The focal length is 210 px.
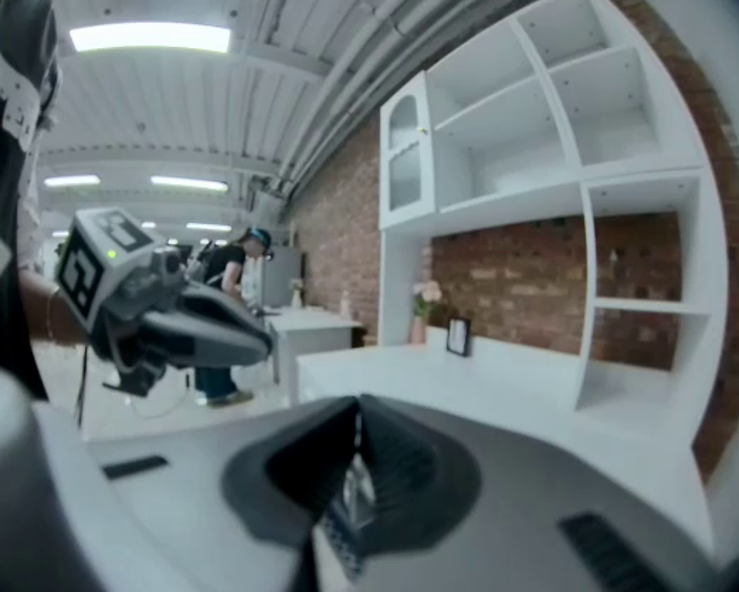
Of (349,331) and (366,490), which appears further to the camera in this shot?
(349,331)

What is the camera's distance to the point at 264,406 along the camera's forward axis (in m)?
1.522

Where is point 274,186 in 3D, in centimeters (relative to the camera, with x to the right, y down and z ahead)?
(-149.3, -173.6, 294.2)

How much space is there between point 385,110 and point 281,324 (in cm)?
142.9

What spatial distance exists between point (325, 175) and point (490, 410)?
2.623m

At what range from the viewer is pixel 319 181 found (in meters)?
2.397

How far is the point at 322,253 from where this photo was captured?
2294mm

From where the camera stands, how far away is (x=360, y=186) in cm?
162.6

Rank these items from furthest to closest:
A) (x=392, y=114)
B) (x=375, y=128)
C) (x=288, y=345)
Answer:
(x=375, y=128), (x=288, y=345), (x=392, y=114)

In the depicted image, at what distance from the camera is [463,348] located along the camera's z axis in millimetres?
791

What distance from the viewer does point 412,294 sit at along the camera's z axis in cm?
100.3

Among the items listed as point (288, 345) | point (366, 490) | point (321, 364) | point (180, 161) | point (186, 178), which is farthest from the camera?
point (186, 178)

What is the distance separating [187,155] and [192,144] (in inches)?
7.58

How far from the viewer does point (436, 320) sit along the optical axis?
1039 mm

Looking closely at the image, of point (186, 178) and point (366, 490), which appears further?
point (186, 178)

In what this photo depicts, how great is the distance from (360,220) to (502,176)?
113.1cm

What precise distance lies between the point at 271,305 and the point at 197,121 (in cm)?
253.0

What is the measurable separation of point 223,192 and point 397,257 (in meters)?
4.271

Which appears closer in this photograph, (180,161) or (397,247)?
(397,247)

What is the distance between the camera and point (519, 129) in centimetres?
53.6

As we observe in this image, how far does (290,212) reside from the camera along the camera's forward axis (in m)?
3.626

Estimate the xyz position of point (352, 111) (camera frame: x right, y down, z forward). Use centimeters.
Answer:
(-13.0, -158.9, 147.3)

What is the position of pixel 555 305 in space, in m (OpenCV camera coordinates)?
(0.636, 0.036, 0.599)
